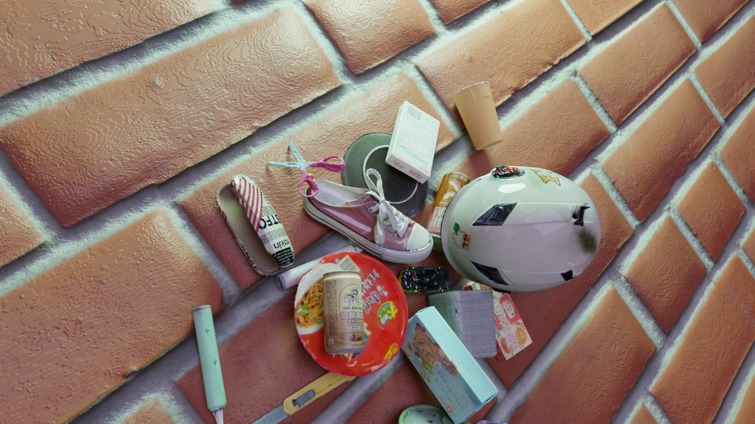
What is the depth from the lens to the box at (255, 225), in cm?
84.6
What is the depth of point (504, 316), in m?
1.001
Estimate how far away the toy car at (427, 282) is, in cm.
96.0
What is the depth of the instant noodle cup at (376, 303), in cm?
86.0
